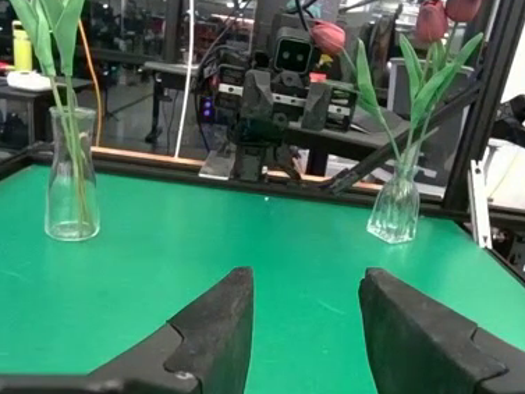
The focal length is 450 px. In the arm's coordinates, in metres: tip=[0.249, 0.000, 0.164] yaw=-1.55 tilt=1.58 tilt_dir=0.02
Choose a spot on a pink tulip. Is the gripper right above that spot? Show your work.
Pink tulip: at (429, 31)
Where the gripper would land: below the image
Gap right in the image ≈ 0.144 m
Gap up in the image ≈ 0.405 m
Image right, in the arm's axes = (cos(yaw), sin(yaw)) = (cos(-1.55), sin(-1.55)) = (0.021, -1.000)
Image up, in the arm's axes = (-sin(yaw), cos(yaw)) = (1.000, 0.021)
Move = gap right × image right + gap up × image up = 0.144 × (0.021, -1.000) + 0.405 × (1.000, 0.021) = (0.408, -0.135) m
Target = tip + move = (0.249, 0.000) + (0.408, -0.135) = (0.657, -0.135) m
Length of the move = √(0.408² + (-0.135)²) = 0.430 m
Lined up (within 0.02 m)? 0.430 ≥ 0.02, so no
